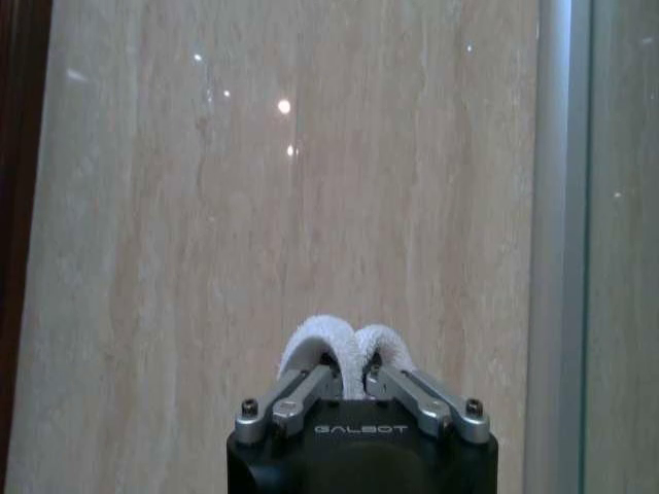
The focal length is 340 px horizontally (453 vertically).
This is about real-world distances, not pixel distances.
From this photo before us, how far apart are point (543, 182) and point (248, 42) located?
0.974ft

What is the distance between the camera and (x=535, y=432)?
0.303m

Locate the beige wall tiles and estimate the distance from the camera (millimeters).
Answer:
[258,205], 307 millimeters

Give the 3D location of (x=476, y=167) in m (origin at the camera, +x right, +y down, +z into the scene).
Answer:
(0.136, -0.064, 0.319)

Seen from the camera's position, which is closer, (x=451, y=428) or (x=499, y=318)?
(x=451, y=428)

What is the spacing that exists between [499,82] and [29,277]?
1.482ft

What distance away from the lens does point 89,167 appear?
30.0 cm

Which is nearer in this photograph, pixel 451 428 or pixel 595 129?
pixel 451 428

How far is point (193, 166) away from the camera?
0.306m

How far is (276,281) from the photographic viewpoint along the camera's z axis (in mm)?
305

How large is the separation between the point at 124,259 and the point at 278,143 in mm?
159

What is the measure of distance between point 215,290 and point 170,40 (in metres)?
0.180

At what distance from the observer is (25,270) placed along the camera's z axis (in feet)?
0.955

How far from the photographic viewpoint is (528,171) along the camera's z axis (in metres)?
0.322

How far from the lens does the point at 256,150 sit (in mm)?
310

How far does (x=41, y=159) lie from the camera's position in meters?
0.296

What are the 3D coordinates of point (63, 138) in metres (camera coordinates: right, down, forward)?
(-0.243, -0.080, 0.300)
